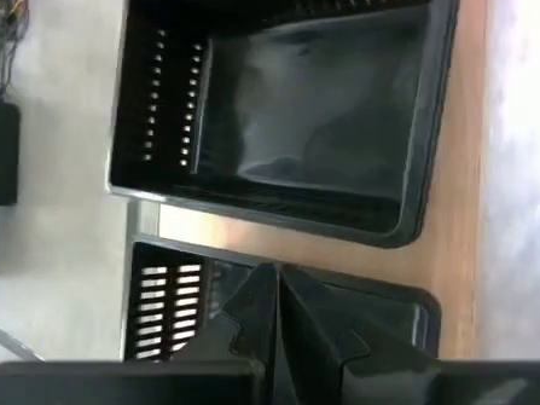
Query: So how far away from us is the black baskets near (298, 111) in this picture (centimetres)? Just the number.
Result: 21.6
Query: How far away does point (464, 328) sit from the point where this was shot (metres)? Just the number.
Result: 0.168
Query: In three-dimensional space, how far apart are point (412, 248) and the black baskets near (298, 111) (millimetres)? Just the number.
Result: 93
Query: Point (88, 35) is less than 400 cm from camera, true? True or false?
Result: True
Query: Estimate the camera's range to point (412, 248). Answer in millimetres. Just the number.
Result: 178
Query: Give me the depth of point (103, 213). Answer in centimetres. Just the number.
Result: 164.7
